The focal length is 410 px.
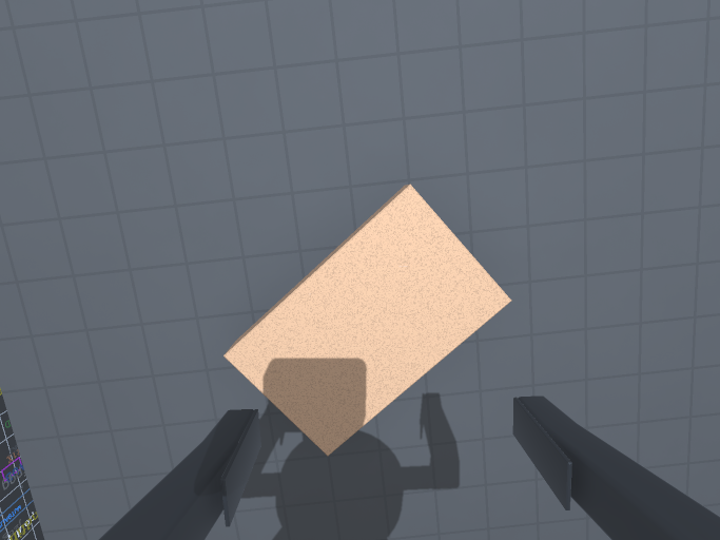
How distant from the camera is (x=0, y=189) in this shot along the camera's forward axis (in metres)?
0.265

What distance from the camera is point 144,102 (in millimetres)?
257

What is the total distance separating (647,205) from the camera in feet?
0.895

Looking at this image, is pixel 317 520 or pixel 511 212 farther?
pixel 317 520

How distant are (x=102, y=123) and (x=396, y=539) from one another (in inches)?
14.23

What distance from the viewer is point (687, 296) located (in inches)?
11.20

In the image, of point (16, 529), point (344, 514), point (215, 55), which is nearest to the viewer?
point (215, 55)

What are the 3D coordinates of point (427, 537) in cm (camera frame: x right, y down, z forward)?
(5.2, 20.8, 31.6)

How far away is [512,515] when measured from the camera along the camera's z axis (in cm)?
31.4

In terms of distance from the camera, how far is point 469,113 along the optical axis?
0.261m

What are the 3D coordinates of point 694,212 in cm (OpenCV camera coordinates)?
(22.4, -3.8, 27.4)

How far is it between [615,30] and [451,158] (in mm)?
125

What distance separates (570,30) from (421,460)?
1.005ft

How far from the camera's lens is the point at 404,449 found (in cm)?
30.3

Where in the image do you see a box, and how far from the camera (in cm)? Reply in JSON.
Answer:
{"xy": [368, 322], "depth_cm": 25.3}

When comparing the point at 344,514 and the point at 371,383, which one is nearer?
the point at 371,383

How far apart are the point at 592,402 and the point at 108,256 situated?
1.167ft

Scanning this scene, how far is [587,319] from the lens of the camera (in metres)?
0.286
